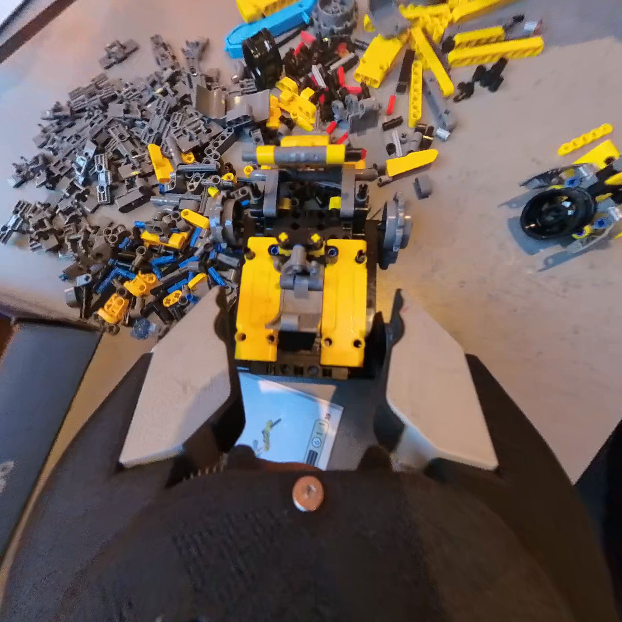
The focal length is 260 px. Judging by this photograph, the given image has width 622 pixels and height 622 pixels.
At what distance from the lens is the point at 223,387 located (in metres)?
0.076

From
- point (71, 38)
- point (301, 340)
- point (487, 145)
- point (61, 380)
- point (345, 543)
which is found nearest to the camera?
point (345, 543)

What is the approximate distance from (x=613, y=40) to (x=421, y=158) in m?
0.191

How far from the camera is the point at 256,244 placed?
15.7 cm

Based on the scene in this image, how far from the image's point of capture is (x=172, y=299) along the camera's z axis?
19.1 centimetres

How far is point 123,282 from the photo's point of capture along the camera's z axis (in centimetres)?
19.8

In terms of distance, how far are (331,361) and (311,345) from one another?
0.016 meters

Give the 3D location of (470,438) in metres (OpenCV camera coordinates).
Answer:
(0.038, 0.031, 0.063)

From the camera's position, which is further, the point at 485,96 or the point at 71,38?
the point at 71,38

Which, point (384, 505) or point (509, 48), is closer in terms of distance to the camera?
point (384, 505)

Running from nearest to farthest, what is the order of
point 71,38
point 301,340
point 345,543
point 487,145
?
point 345,543, point 301,340, point 487,145, point 71,38

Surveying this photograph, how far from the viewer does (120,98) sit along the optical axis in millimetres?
229

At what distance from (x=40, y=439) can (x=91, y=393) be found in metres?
0.035

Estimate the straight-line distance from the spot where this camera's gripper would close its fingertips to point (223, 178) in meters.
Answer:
0.117

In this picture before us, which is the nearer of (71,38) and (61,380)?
(61,380)

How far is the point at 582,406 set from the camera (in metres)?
0.162

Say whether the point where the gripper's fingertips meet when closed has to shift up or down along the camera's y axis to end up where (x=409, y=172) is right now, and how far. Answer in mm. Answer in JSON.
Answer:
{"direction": "up", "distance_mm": 92}

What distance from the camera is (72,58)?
249 millimetres

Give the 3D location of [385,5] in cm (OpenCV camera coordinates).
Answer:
(6.3, -25.6, 21.9)

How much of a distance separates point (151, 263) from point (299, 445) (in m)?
0.168

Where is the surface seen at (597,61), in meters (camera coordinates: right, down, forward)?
(0.227, -0.197, 0.206)

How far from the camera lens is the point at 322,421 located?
0.564 ft

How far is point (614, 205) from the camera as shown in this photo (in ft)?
0.504

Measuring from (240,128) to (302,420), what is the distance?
0.762 ft

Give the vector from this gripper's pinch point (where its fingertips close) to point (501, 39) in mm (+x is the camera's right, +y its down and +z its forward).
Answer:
(155, -206, 60)

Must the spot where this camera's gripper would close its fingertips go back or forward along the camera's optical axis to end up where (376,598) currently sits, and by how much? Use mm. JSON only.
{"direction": "back", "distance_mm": 114}

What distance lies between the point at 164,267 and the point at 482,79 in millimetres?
290
